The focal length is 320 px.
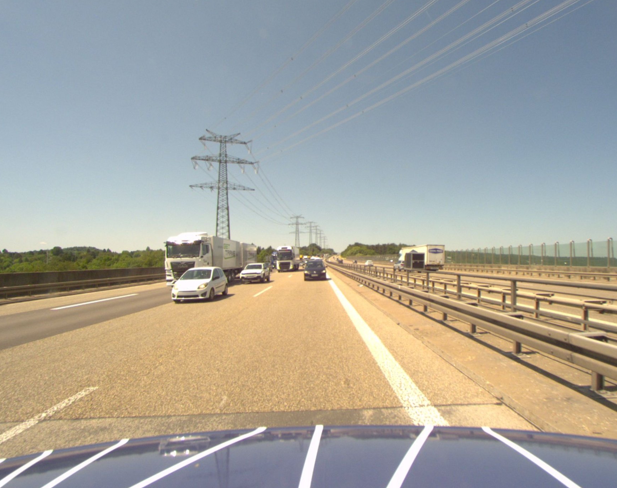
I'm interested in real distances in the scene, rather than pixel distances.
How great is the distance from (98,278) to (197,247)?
8184mm

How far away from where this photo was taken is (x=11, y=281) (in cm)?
1784

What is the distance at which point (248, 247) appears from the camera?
34.7m

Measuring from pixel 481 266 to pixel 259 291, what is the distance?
4040 centimetres

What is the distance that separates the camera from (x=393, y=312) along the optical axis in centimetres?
914

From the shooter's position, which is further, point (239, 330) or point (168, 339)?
point (239, 330)

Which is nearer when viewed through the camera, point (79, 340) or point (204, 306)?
point (79, 340)

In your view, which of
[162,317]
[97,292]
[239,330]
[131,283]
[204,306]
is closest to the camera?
[239,330]

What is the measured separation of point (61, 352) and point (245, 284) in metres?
17.7

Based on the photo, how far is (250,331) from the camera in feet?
26.7

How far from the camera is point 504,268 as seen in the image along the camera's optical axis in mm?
41050

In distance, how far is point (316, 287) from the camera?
64.2ft

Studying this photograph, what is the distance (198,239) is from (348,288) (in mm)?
10389

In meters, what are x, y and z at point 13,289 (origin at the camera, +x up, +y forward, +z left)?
(-2.29, 16.54, 14.60)

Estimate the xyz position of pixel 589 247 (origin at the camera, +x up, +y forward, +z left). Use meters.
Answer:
(-0.34, 28.15, -25.10)

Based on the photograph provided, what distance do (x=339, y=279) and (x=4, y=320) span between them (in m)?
19.1

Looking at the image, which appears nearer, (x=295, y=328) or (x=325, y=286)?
(x=295, y=328)

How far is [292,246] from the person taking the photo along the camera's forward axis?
49618 millimetres

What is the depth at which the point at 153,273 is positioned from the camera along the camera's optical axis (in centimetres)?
3263

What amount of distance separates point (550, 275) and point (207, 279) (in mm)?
33400

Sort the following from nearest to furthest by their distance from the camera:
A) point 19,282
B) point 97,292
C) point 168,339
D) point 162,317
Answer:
point 168,339
point 162,317
point 19,282
point 97,292

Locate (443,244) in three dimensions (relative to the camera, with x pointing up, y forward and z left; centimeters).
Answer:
(-7, 4350, -1837)

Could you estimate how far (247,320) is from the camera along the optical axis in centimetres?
966
